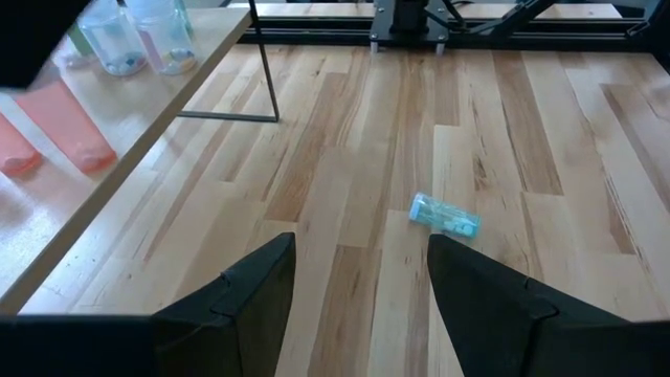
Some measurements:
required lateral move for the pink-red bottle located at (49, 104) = left
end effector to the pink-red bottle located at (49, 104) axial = 8 cm
